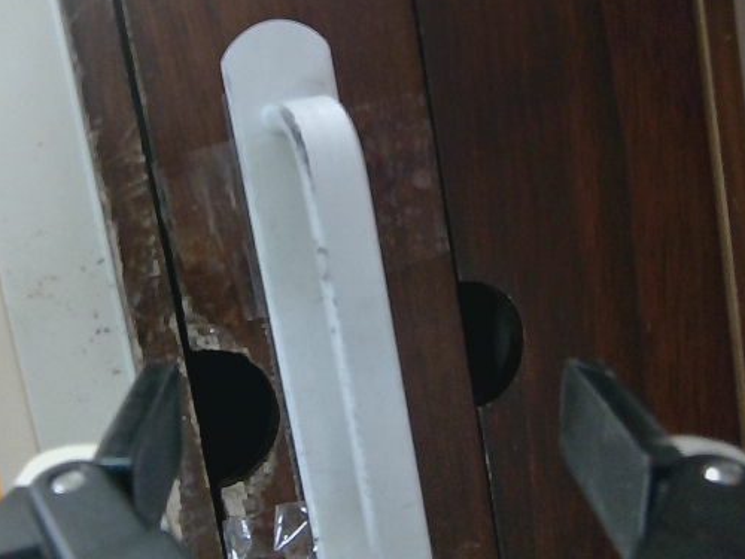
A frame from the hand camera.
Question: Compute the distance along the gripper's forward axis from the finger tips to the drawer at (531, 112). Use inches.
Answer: About 2.5 inches.

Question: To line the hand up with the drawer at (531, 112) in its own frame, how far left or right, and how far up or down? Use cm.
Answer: Go 5.1 centimetres right and 5.3 centimetres up.

